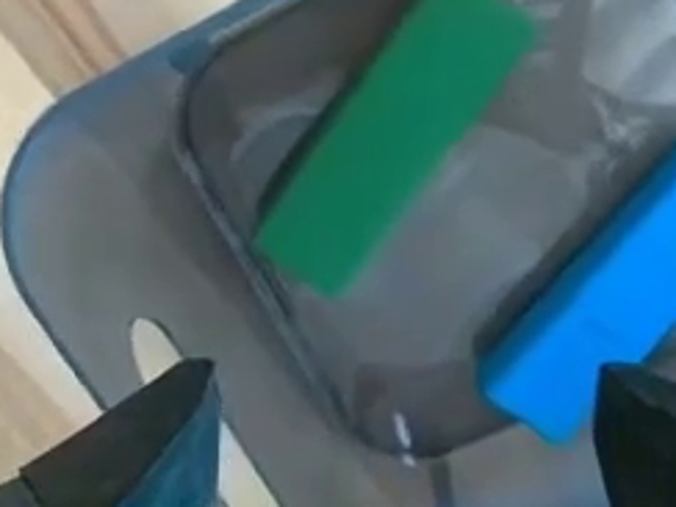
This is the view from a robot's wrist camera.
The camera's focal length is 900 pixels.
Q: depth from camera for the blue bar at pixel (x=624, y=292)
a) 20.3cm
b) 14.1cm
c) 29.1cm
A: a) 20.3cm
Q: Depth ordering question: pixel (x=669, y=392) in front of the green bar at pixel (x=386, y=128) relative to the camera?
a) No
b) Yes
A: b) Yes
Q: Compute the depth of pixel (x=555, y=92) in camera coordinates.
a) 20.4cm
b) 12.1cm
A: a) 20.4cm
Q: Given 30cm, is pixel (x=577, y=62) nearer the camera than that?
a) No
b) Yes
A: b) Yes
